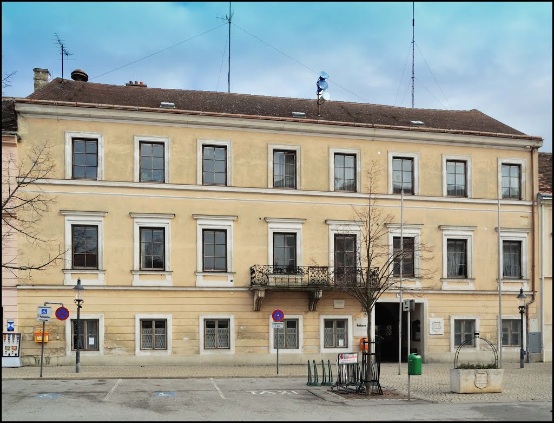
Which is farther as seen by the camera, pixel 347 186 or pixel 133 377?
pixel 347 186

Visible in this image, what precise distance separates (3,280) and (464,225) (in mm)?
20358

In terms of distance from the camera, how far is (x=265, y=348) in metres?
27.9

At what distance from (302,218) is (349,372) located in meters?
10.1

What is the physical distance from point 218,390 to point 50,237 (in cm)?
1078

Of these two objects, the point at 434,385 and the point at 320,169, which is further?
the point at 320,169

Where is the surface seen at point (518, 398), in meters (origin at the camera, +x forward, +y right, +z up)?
(18.17, 6.77, -5.25)

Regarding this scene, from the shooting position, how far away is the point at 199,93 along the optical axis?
32.0 m

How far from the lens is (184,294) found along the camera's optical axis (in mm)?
27234

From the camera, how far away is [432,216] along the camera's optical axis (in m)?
30.1

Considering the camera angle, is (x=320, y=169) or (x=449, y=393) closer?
(x=449, y=393)

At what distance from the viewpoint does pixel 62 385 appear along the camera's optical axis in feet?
66.2

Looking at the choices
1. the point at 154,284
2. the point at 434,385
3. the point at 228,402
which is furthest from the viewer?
the point at 154,284

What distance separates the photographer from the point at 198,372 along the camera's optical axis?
24.3m

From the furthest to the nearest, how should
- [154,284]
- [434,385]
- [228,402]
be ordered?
[154,284]
[434,385]
[228,402]

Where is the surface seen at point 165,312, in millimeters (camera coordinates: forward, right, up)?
(26984, -4629, -4213)

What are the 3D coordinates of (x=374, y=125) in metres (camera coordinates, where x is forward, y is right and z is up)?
(29.38, 4.40, 3.90)

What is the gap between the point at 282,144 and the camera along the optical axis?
28734 mm

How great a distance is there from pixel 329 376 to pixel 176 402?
20.1 feet

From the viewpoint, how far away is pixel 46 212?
26.0 metres

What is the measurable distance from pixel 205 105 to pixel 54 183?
25.9 feet

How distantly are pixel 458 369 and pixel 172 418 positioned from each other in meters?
8.93

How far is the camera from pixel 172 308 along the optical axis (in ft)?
88.8
